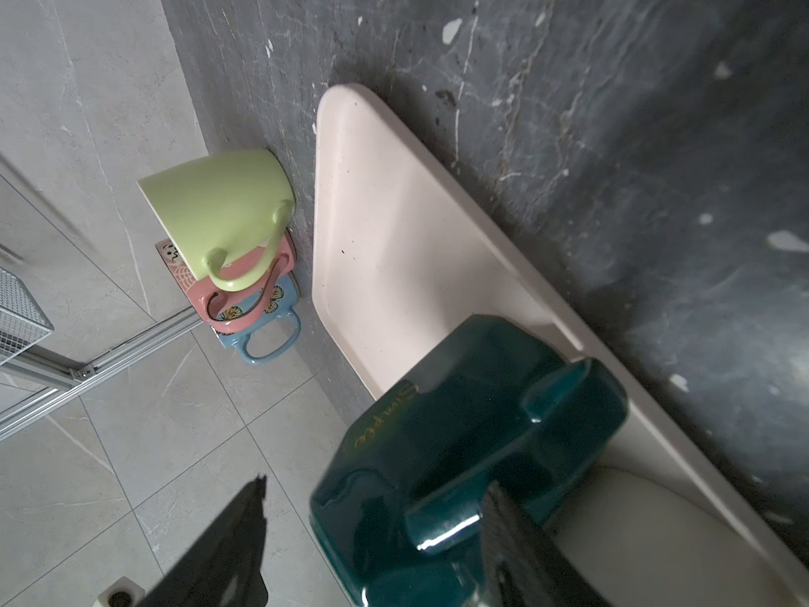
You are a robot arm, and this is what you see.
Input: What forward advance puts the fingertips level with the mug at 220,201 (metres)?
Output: About 0.203 metres.
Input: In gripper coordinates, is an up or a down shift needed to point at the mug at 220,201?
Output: Up.
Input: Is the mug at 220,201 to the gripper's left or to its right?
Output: Left.
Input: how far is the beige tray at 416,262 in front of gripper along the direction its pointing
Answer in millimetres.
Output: About 121 millimetres.
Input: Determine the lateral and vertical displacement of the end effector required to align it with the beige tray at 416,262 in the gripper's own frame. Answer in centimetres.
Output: Right 2.1 centimetres, then up 2.1 centimetres.
